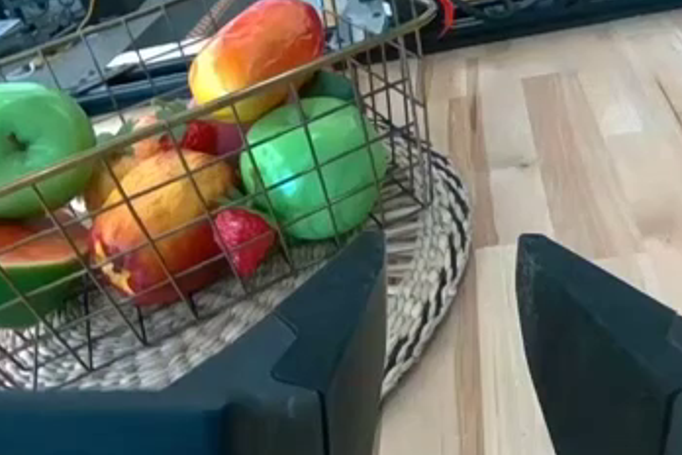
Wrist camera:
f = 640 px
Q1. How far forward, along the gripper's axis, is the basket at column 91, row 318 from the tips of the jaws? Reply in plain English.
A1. For the fingertips to be even with the basket, the arm must advance 0.212 meters.

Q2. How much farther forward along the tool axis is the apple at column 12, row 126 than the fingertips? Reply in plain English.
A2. To be level with the apple at column 12, row 126, the gripper must still advance 0.232 meters.

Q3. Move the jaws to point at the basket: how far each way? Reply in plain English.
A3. Aiming the tool tip at the basket without moving forward requires 0.187 meters to the left and 0.160 meters down.

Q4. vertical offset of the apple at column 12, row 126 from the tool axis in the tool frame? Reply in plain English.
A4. The TCP, moving up or down in the gripper frame to center on the apple at column 12, row 126, needs to go 0.050 meters down.

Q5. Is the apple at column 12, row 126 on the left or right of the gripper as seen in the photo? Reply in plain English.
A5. To reach the apple at column 12, row 126, the hand has to go left.

